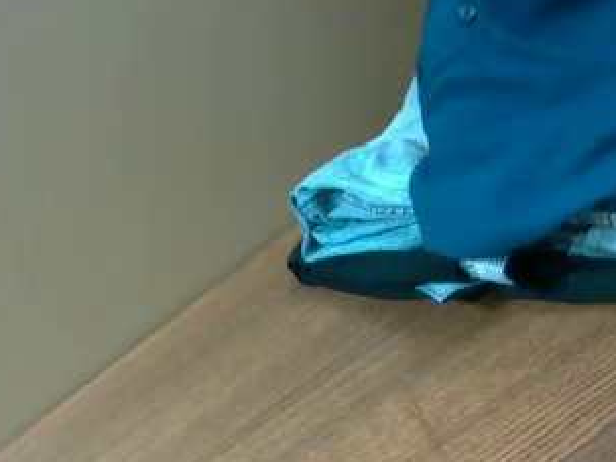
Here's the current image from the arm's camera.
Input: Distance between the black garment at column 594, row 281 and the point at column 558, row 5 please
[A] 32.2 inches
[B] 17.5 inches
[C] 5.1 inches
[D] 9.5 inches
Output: C
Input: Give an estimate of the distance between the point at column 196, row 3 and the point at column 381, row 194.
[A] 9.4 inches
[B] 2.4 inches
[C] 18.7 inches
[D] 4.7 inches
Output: A
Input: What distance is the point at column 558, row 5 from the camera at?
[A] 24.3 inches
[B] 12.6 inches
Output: B
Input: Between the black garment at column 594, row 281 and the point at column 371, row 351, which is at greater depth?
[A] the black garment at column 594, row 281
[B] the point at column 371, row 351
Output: B
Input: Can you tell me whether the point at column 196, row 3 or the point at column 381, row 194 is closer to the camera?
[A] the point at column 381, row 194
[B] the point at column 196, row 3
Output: A
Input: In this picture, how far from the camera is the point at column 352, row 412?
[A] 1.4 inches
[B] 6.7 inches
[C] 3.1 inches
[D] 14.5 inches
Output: D
